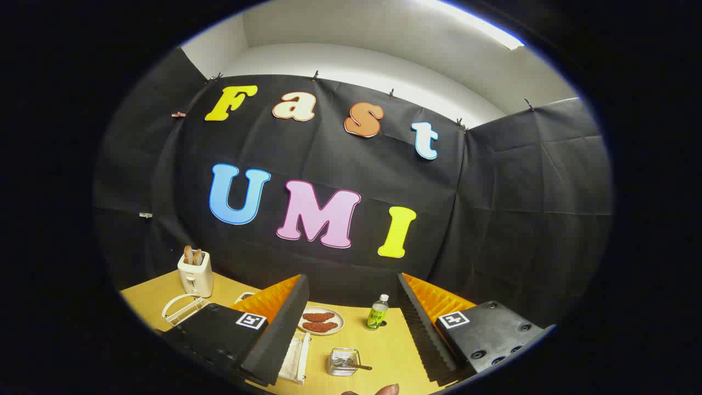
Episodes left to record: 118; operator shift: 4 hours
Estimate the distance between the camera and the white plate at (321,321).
53.7 centimeters
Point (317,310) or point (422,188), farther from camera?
point (422,188)
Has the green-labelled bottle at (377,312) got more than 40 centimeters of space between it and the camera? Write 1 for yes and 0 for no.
1
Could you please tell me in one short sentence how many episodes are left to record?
There are 118 episodes left to record.
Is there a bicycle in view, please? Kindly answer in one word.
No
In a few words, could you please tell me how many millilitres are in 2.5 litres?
2,500 millilitres
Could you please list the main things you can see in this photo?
I can see a gripper's two jaws, a table with a plate of reddish-brown food-like items, a bottle, a clear container and a white toaster-like object, and colourful letters on a black curtain.
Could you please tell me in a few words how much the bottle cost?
Sorry, the photo can't show that.
